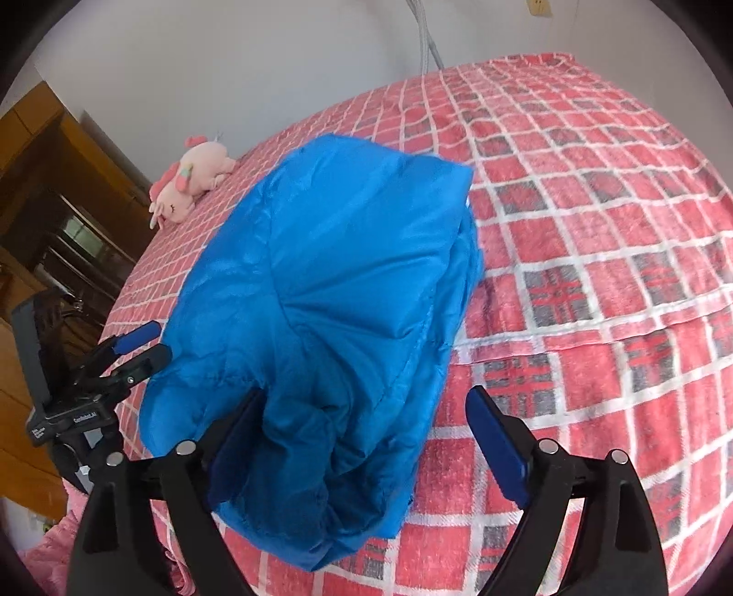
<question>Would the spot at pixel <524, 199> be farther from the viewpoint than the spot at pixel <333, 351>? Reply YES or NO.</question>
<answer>YES</answer>
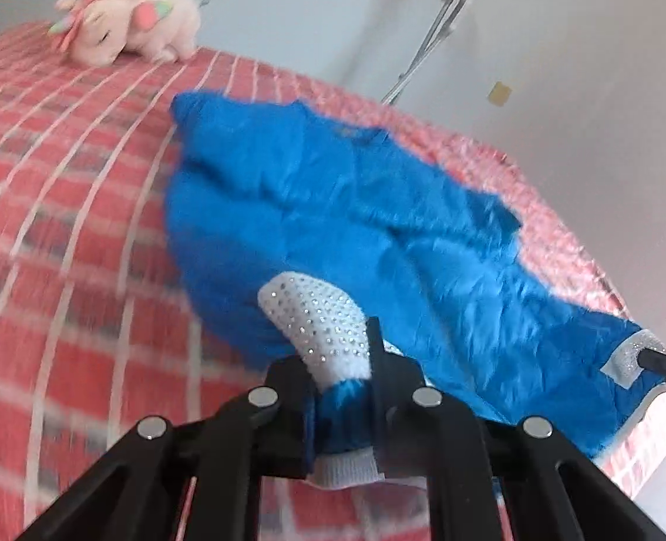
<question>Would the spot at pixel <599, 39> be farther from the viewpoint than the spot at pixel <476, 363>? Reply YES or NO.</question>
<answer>YES</answer>
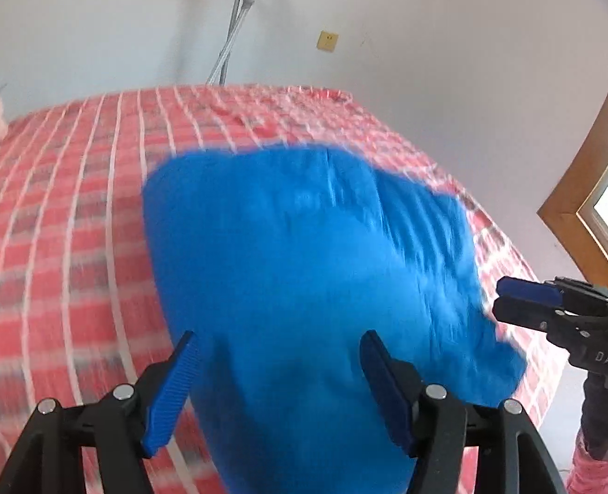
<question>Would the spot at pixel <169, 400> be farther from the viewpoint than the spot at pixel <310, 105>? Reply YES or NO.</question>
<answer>NO</answer>
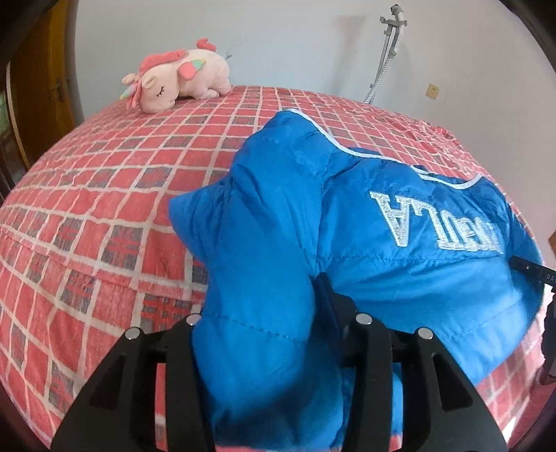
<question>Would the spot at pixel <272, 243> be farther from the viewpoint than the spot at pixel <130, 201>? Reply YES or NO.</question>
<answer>NO</answer>
